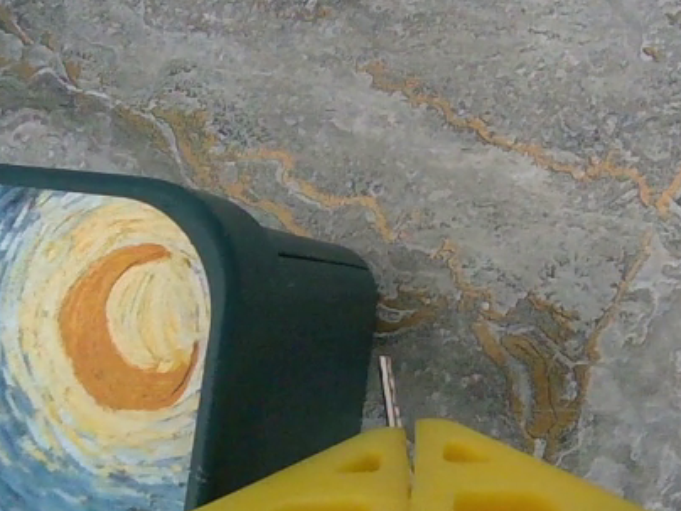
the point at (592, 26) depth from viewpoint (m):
0.139
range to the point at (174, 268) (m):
0.084
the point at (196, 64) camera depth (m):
0.168
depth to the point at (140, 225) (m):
0.086
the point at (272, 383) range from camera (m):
0.094
